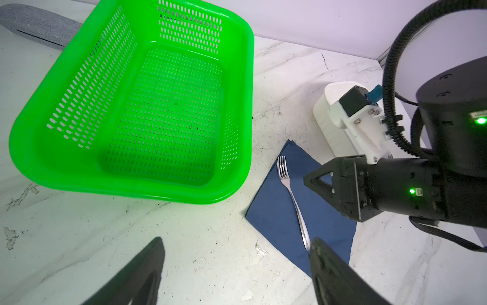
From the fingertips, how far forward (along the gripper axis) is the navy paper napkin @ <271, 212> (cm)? About 17.2 centimeters.
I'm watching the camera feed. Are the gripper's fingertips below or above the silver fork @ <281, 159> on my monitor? Below.
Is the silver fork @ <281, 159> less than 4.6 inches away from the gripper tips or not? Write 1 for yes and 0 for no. 0
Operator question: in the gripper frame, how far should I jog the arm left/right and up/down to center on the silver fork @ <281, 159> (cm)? Right: 9.4 centimeters, down: 9.3 centimeters.
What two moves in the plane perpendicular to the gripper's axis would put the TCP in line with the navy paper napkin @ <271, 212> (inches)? Right: 2.4 inches, down: 5.9 inches.
